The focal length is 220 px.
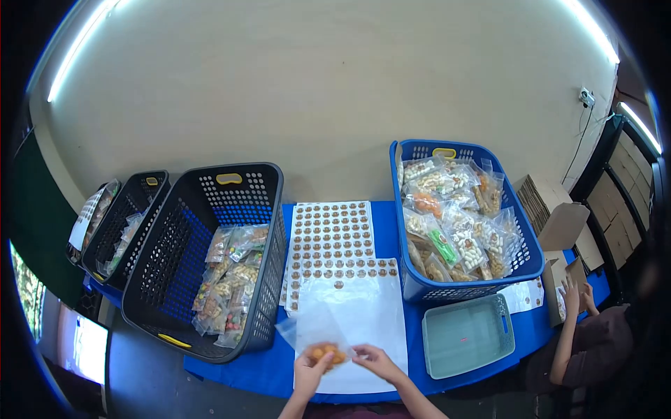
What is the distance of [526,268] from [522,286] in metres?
0.369

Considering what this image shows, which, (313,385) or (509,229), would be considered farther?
(509,229)

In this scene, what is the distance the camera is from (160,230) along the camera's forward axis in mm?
511

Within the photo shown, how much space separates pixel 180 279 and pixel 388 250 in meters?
0.786

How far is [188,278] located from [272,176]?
1.640 feet

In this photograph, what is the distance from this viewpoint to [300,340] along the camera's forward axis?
1.862 ft

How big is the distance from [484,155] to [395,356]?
797 millimetres

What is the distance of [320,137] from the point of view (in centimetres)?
81.0

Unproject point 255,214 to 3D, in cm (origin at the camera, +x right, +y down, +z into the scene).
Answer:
(-31.5, 0.7, 76.2)

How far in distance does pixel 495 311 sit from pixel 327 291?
624 millimetres

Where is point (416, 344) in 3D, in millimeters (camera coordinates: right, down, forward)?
(249, 423, 558)

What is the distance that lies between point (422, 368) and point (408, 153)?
0.749 meters

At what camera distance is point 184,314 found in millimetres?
543

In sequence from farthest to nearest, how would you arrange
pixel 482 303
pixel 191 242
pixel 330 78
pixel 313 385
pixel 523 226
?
pixel 330 78 > pixel 191 242 > pixel 482 303 > pixel 523 226 > pixel 313 385

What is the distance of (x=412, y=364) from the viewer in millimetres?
511

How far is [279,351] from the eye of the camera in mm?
574

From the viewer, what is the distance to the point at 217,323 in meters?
0.557

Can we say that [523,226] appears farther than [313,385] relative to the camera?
Yes

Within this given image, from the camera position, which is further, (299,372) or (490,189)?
(490,189)

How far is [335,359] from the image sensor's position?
1.151ft

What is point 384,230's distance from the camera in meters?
0.855

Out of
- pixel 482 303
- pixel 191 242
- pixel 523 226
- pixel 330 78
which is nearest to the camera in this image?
pixel 523 226

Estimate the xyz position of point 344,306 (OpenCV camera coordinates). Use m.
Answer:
(0.018, 0.311, 0.661)
